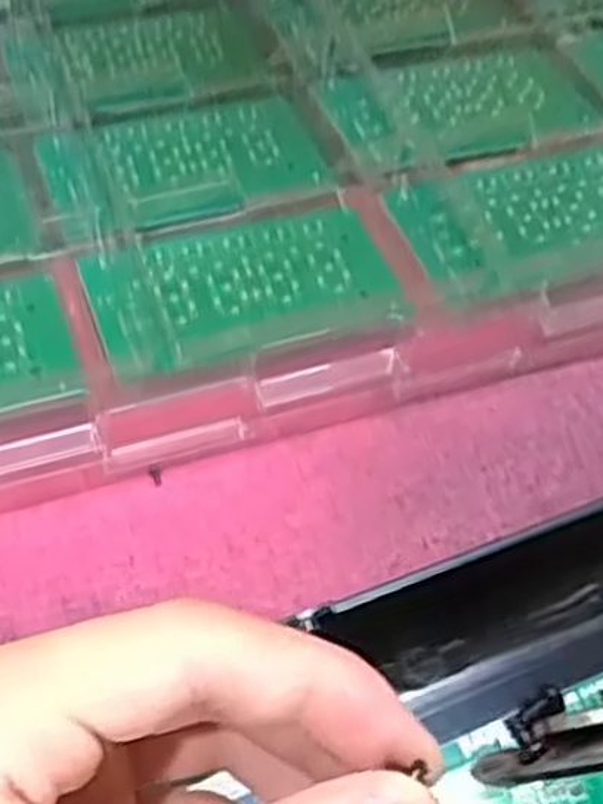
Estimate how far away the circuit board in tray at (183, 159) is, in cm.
39.8
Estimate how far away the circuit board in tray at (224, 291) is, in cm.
35.9
